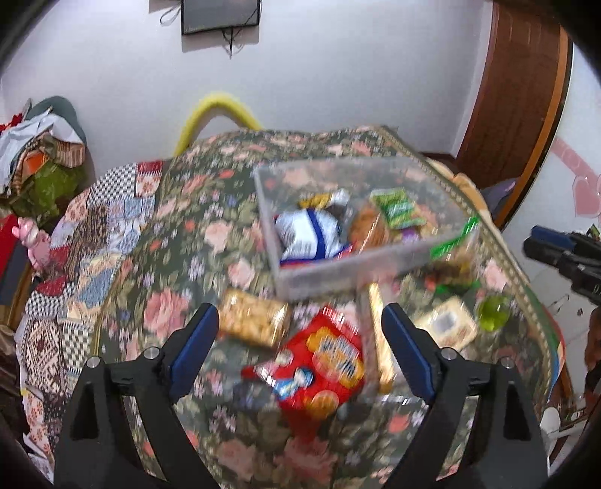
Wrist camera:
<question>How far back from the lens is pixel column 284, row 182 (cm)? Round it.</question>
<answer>31 centimeters</answer>
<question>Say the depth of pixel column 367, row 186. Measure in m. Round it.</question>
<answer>0.36 meters</answer>
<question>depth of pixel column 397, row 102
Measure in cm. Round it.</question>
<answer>137 centimeters</answer>
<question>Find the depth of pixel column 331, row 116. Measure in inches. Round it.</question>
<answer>54 inches</answer>
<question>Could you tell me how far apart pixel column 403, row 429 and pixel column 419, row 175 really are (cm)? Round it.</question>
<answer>34 centimeters</answer>
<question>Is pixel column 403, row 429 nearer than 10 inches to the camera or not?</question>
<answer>Yes</answer>
